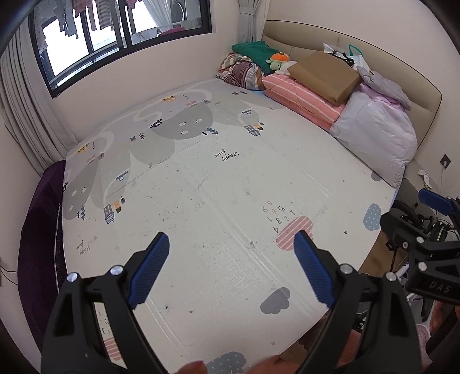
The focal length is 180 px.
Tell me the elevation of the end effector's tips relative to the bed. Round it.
43 centimeters.
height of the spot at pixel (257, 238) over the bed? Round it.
0 centimeters.
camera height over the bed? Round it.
56 centimeters.
